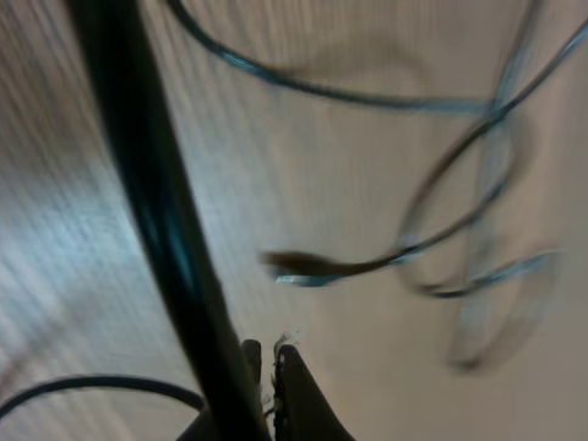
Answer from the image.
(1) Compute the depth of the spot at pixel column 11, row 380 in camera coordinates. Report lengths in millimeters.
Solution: 154 millimeters
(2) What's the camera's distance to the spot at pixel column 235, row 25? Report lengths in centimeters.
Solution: 15.6 centimeters
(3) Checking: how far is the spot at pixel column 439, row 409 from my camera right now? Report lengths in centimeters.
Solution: 38.2 centimeters
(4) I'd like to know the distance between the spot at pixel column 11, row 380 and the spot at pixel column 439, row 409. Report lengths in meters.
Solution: 0.359 meters
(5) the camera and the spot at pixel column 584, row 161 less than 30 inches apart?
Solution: Yep
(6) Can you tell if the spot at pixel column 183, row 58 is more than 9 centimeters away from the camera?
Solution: Yep
